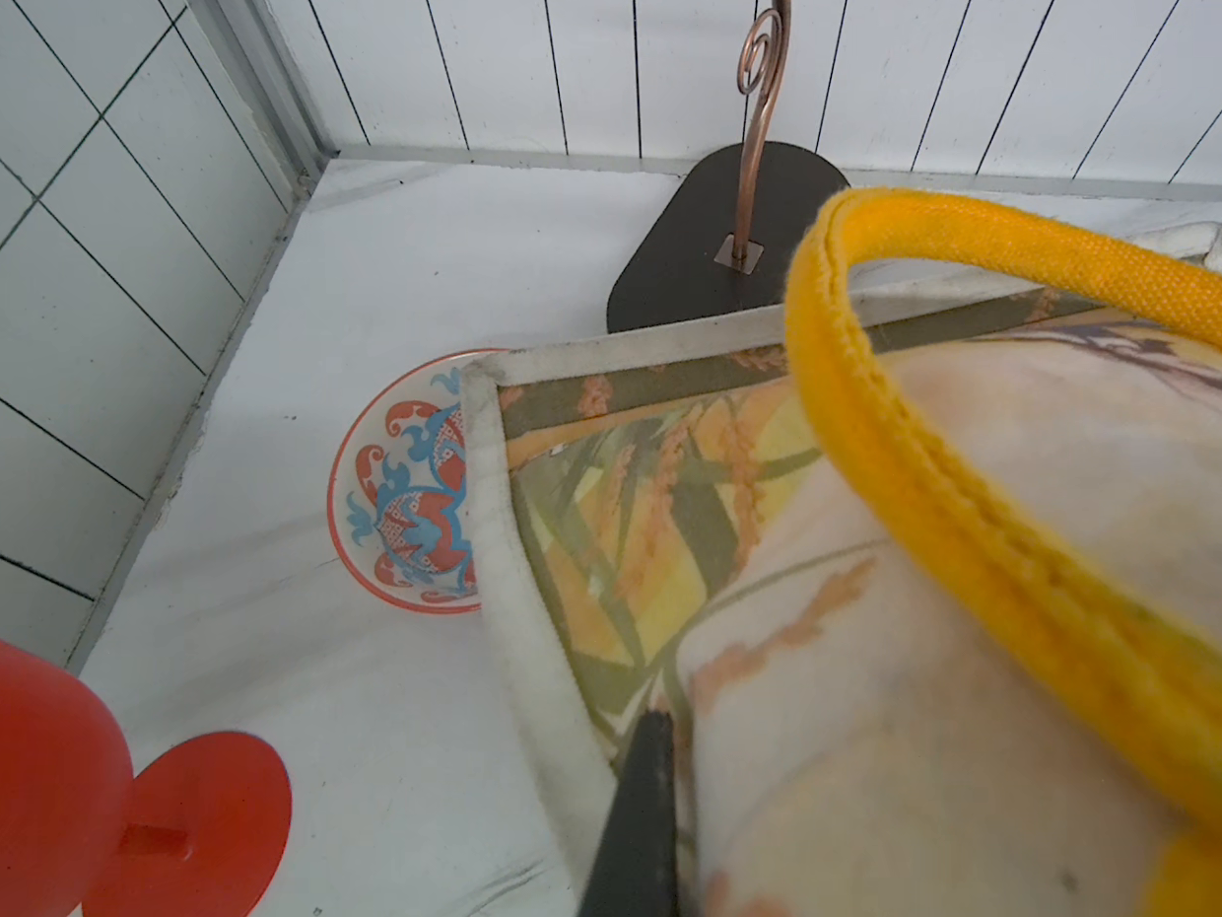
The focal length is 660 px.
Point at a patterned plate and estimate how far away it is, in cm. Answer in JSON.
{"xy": [397, 477], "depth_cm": 30.9}
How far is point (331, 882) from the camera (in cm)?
25.4
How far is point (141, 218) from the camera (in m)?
0.367
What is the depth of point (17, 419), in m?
0.304
